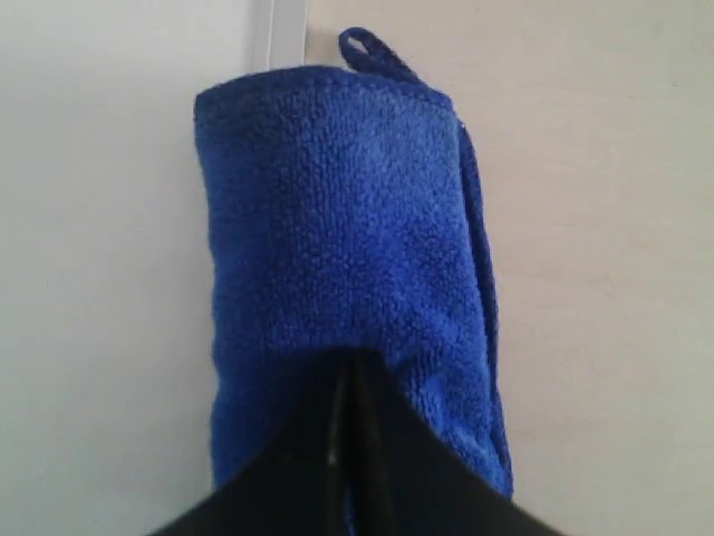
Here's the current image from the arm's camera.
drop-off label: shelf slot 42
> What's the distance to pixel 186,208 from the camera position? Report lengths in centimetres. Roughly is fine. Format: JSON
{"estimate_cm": 15}
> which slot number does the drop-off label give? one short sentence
The label gives shelf slot 42.
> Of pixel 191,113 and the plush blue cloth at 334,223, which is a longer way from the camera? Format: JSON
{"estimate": "pixel 191,113"}
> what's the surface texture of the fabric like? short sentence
It has a fuzzy, looped terry texture.
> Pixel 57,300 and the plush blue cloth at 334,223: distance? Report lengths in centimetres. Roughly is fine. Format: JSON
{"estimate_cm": 8}
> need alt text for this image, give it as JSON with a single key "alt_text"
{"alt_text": "Folded blue terry cloth with a hanging loop on a pale surface, seen past a dark gripper"}
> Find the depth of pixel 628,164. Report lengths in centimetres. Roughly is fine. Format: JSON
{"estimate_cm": 17}
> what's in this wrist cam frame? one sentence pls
A folded blue cloth lies on a pale surface, with a dark, blurry gripper reaching in from the bottom of the frame.
